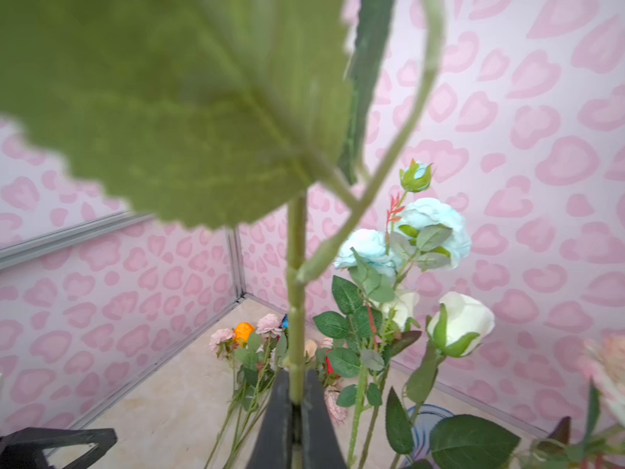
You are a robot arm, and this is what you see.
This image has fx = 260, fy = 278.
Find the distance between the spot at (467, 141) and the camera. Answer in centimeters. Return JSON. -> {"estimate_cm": 50.8}
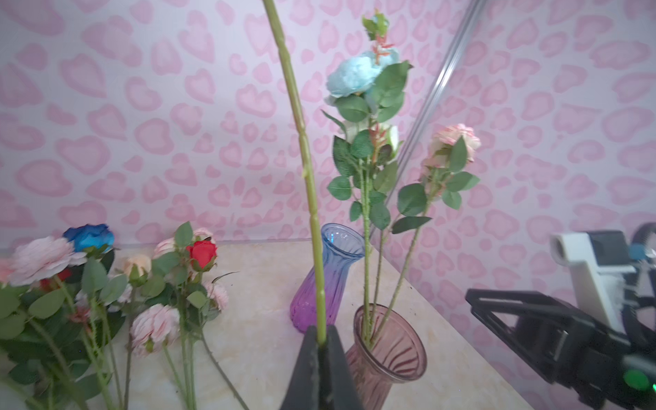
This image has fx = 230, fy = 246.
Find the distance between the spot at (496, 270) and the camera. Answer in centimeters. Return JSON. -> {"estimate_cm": 70.8}
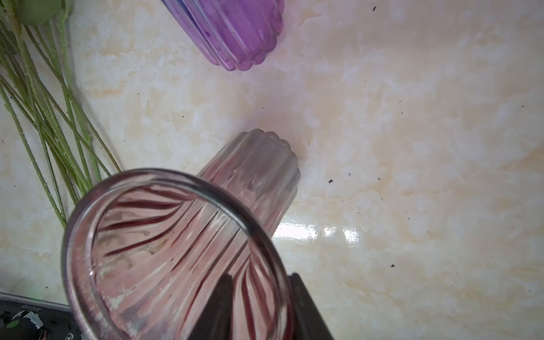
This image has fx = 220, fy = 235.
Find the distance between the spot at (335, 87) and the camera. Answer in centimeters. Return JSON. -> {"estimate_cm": 25.8}
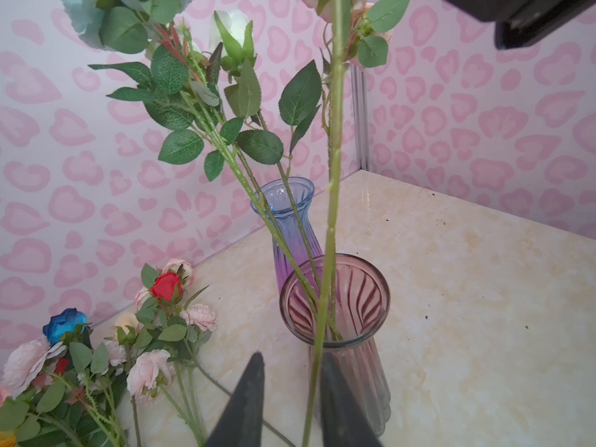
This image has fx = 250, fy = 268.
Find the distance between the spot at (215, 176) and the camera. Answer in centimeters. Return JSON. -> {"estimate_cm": 22.7}
